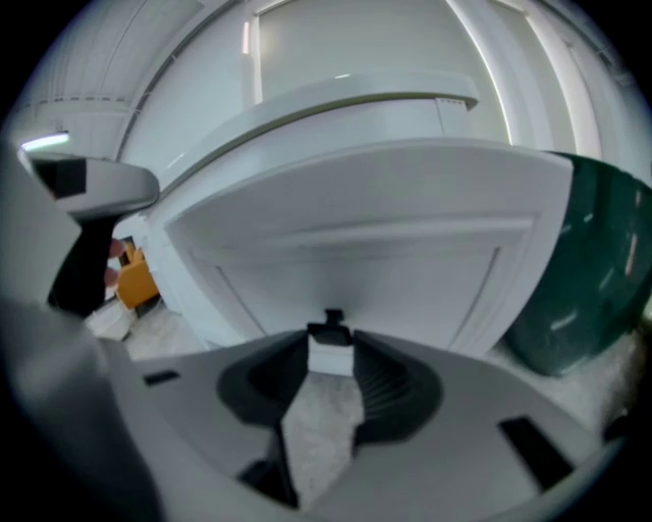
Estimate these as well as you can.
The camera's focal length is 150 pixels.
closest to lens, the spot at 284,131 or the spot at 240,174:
The spot at 284,131
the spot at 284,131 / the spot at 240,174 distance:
0.113 m
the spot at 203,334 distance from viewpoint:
0.557 m
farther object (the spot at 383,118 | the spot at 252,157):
The spot at 252,157
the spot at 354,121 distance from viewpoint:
0.173 m
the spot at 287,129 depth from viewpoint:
0.195 m
